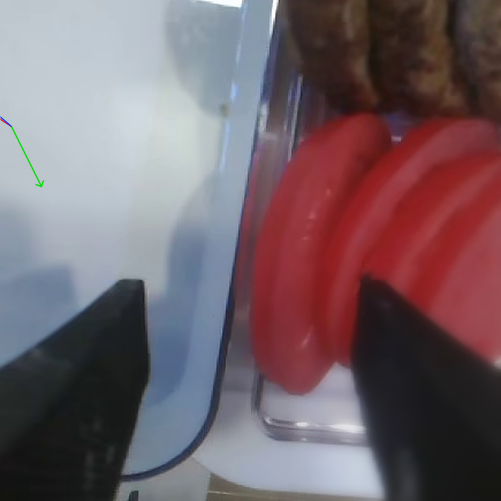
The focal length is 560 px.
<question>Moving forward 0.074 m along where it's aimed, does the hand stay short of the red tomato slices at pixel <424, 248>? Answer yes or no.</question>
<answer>No</answer>
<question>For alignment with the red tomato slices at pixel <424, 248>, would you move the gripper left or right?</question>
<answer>Right</answer>
